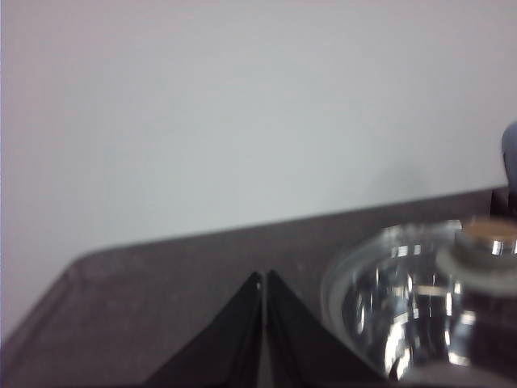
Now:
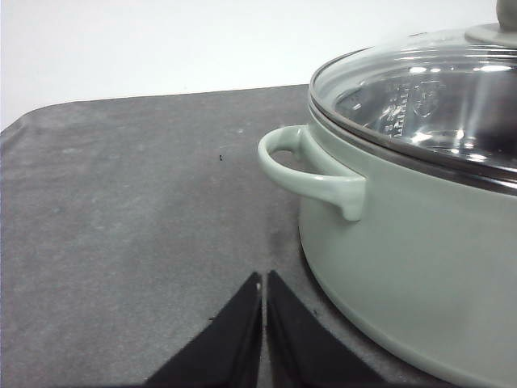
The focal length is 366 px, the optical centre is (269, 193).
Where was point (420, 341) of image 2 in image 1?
out of view
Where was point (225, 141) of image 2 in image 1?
hidden
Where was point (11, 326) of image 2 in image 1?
out of view
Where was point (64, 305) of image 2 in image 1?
out of view
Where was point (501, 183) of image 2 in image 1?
out of view
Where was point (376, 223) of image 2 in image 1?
out of view
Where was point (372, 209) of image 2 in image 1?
out of view
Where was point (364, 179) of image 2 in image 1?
out of view
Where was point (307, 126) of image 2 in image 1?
hidden
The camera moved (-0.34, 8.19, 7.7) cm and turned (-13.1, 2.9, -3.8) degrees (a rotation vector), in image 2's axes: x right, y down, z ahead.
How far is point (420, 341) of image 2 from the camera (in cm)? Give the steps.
In image 1: out of view, so can't triangulate
Estimated depth ≈ 18.9 cm
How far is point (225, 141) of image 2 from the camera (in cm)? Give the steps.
In image 1: hidden, so can't triangulate
Estimated depth ≈ 51.9 cm
